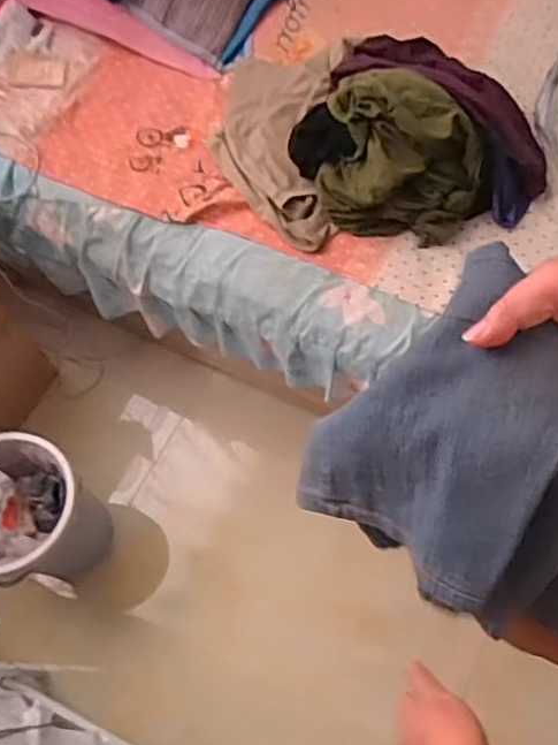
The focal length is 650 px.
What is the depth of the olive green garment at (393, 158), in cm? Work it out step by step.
Endpoints: (313, 182), (489, 182)
Actual span ≈ 29.9 cm
Span in the image = 489 - 313 = 176 px
Depth = focal length · actual span / span in the image = 650 · 29.9 / 176 = 110.4 cm
